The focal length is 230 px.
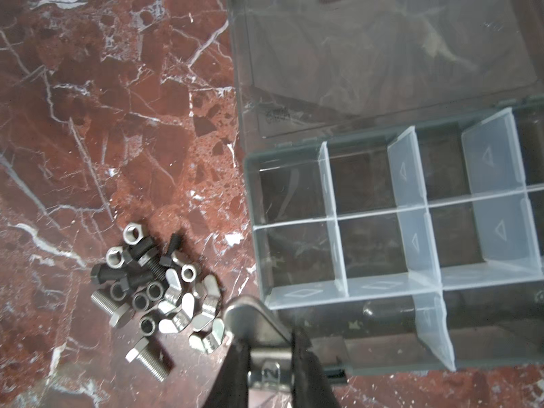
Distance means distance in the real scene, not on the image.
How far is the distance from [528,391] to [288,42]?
41.7 centimetres

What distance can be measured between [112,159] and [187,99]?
0.12 m

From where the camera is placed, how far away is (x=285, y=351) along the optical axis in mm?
76

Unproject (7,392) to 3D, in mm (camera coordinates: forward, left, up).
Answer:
(287, 343, -229)

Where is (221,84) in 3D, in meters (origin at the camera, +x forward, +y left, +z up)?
(0.273, 0.060, 0.133)

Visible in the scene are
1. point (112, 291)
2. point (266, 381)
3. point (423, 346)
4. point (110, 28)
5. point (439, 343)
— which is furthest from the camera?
point (110, 28)

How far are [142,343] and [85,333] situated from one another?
8.9 cm

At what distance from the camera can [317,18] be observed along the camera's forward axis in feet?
0.86

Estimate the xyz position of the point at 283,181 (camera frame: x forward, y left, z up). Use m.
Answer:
(0.258, -0.012, 0.023)

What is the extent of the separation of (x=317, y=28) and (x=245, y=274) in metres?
0.27

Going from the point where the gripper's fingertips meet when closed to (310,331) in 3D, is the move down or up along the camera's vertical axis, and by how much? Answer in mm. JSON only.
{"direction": "down", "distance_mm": 78}

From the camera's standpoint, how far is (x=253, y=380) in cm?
6.4

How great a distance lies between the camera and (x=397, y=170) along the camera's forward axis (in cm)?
23.0

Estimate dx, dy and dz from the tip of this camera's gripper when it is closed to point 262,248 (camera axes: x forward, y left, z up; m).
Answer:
(0.131, 0.007, 0.010)

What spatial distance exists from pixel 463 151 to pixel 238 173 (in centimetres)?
23.9

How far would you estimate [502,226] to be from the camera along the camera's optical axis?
0.688ft

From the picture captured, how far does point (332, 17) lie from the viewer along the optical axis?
0.26 metres

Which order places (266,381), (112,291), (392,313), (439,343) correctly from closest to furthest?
(266,381) → (439,343) → (392,313) → (112,291)

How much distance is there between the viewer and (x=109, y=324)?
0.28 m

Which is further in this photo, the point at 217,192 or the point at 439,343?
the point at 217,192

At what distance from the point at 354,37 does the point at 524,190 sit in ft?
0.68

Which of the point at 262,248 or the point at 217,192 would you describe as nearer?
the point at 262,248

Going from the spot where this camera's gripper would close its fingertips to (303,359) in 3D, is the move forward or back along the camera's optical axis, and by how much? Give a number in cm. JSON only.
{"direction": "back", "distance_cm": 2.3}

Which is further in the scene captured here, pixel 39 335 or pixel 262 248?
pixel 39 335

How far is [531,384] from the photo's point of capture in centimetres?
22.8

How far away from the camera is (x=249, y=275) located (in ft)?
0.86

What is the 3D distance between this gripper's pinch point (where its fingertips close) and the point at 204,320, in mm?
186
